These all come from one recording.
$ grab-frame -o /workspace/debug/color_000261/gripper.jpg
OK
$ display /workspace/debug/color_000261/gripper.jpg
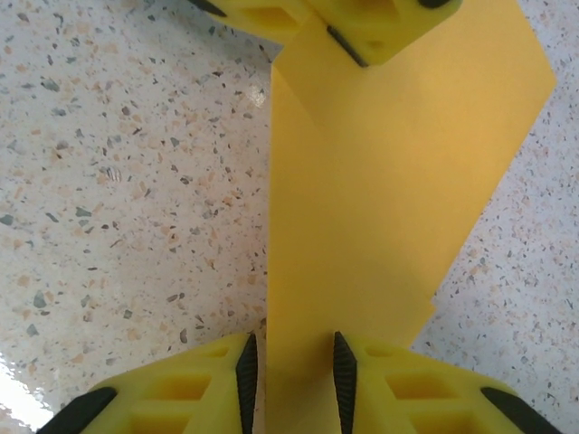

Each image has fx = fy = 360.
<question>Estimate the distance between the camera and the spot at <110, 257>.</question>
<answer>Around 10.1 centimetres</answer>
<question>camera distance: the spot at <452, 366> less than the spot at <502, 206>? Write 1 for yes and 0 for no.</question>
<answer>1</answer>
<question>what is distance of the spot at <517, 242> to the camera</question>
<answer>Around 15.5 centimetres</answer>
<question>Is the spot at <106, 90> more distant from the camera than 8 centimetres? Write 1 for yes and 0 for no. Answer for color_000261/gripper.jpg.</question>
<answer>1</answer>
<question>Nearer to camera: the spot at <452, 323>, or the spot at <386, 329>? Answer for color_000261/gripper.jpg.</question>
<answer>The spot at <386, 329></answer>
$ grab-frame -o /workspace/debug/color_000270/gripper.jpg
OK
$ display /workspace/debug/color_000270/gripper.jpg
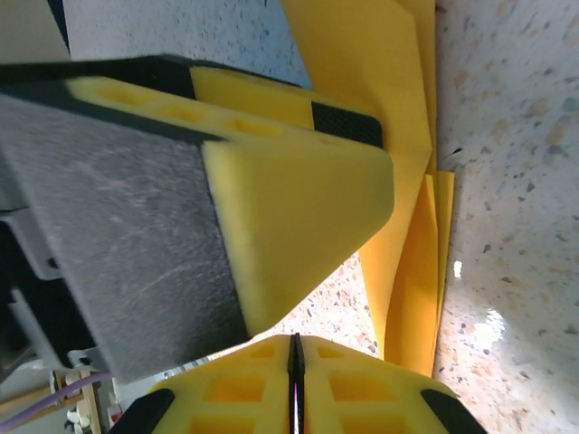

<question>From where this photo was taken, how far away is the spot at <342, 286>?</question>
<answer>Around 14.0 centimetres</answer>
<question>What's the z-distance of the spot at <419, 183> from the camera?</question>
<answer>Around 10.1 centimetres</answer>
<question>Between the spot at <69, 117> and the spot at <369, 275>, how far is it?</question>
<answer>Around 10.1 centimetres</answer>
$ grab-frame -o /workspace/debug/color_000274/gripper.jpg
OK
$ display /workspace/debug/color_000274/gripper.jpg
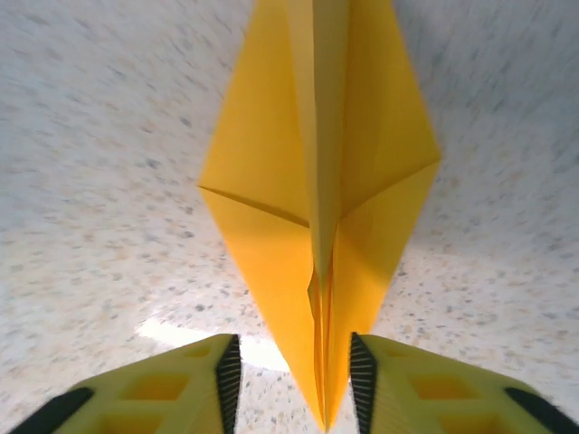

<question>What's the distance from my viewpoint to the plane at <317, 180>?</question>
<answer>Around 13.1 centimetres</answer>
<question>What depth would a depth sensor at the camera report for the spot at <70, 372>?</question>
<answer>Around 19.0 centimetres</answer>
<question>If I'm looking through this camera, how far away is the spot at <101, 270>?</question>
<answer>Around 18.1 centimetres</answer>
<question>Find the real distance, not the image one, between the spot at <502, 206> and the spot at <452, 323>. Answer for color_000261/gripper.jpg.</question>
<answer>Around 5.8 centimetres</answer>
